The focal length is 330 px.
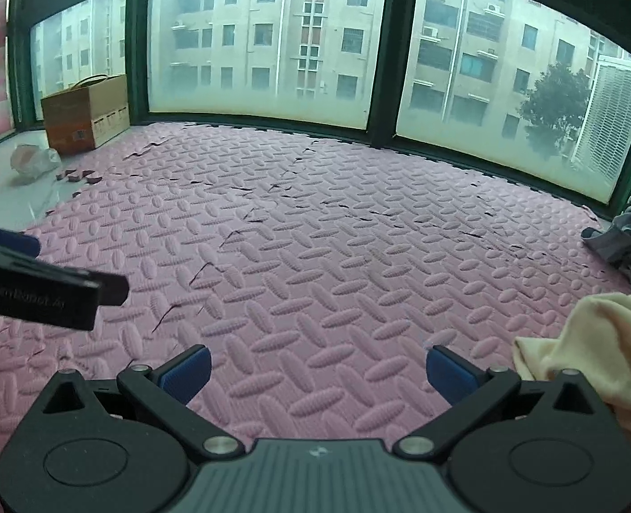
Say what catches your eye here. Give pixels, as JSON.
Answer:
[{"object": "cream garment", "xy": [605, 361]}]

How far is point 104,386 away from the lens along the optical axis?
74mm

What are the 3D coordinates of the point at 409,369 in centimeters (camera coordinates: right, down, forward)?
(6.2, 7.4, 20.6)

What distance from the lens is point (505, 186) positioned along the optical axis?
538 mm

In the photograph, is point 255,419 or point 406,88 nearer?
point 255,419

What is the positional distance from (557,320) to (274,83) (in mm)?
664

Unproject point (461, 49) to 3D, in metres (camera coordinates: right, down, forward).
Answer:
(0.279, -0.402, 0.506)

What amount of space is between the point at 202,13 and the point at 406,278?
0.718m

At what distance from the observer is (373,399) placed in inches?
7.29

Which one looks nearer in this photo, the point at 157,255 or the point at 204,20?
the point at 157,255

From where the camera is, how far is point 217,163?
1.549 ft

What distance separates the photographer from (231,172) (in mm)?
447

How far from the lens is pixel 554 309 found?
266 millimetres

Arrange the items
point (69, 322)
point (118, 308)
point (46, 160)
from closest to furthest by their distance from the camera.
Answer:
point (69, 322) → point (118, 308) → point (46, 160)

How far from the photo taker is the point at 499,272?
0.308 metres

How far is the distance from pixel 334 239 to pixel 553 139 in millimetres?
582

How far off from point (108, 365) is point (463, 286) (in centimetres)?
29.5

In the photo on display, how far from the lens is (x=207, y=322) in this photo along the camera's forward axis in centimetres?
22.3
